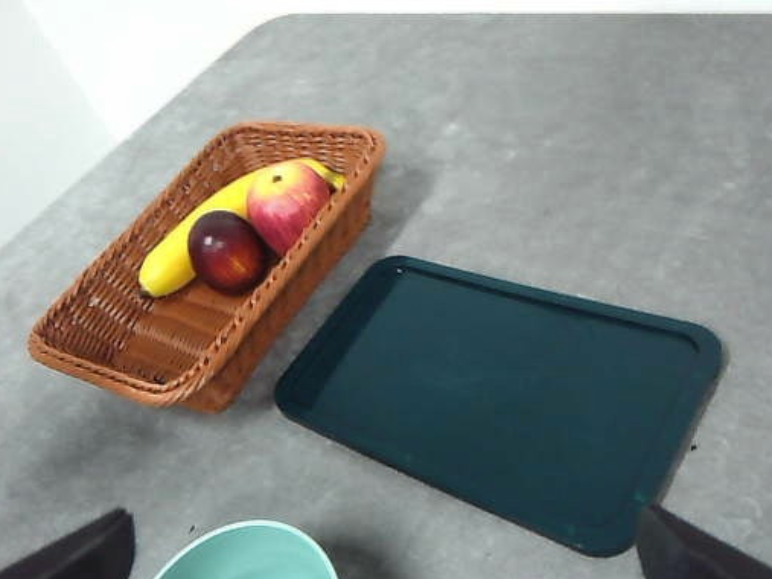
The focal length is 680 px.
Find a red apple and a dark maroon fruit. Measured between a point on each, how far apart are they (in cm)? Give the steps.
Red apple: at (285, 203), depth ≈ 53.2 cm
Dark maroon fruit: at (229, 252), depth ≈ 53.4 cm
Difference across the image ≈ 5.8 cm
Depth difference = 53.4 − 53.2 = 0.2 cm
Straight-line distance = √(difference across the image² + depth difference²) = √(5.8² + 0.2²) = 5.8 cm
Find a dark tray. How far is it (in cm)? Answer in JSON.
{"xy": [503, 393], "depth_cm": 43.8}
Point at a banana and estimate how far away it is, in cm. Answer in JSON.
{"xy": [171, 262], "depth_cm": 56.5}
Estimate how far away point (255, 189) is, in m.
0.548
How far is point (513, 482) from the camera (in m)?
0.398
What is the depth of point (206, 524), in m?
0.451
